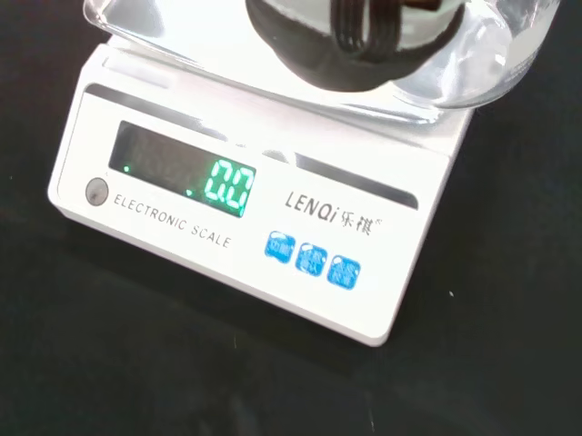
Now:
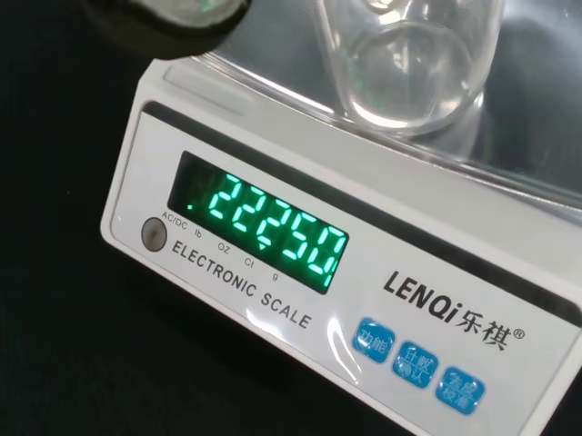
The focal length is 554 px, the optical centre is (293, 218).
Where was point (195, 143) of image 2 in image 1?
[131, 113]
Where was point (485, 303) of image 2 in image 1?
[354, 204]
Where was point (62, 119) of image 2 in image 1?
[2, 118]
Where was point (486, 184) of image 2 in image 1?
[349, 122]
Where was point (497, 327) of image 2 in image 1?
[364, 219]
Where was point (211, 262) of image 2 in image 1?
[148, 207]
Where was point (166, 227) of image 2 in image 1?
[108, 184]
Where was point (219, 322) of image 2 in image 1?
[155, 264]
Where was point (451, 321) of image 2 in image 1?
[333, 221]
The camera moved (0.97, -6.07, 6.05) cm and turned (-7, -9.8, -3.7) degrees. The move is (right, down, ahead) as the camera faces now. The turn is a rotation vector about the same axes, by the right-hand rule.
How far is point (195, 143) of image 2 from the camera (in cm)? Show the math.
Match in image 1: (131, 113)
Lens distortion: small
Without the rotation = (131, 113) rotated by (7, 9.8, 3.7) degrees = (236, 38)
Parallax in y = 38 - 143 = -105 px
Pixels from centre = 38 - 218 = -180 px
Depth = (focal length · move down - pixels from centre · move ahead) / parallax = (554 · (-6.07) - (-180) · 6.05) / (-105) = (-3362.78 - (-1089)) / (-105) = -2273.78 / (-105) = 21.7 cm
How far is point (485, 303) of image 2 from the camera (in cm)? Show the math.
Match in image 1: (354, 204)
Lens distortion: small
Without the rotation = (354, 204) rotated by (7, 9.8, 3.7) degrees = (457, 141)
Parallax in y = 141 - 303 = -162 px
Pixels from centre = 141 - 218 = -77 px
Depth = (focal length · move down - pixels from centre · move ahead) / parallax = (554 · (-6.07) - (-77) · 6.05) / (-162) = (-3362.78 - (-465.85)) / (-162) = -2896.93 / (-162) = 17.9 cm
